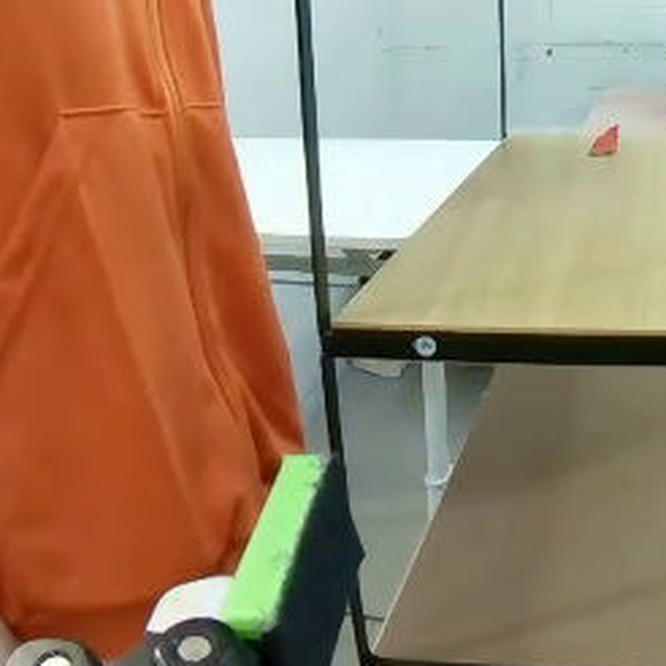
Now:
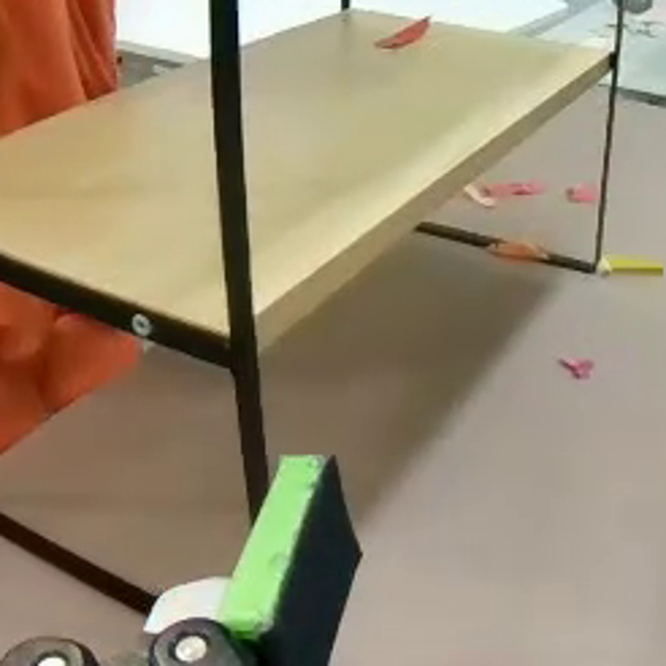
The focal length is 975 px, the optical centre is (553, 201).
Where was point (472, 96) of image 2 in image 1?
out of view
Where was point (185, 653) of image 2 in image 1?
on the gripper
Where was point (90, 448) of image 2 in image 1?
[484, 570]
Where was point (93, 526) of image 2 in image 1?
[559, 633]
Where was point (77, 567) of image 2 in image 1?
out of view
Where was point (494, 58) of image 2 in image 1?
out of view
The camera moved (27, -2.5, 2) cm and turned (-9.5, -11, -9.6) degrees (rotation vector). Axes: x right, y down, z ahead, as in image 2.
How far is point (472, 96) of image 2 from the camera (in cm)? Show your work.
Match in image 1: out of view, so can't triangulate
Depth by eye ≈ 50.4 cm
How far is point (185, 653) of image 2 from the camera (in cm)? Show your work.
Match in image 1: it moves with the camera, so can't triangulate
Depth by eye ≈ 9.4 cm
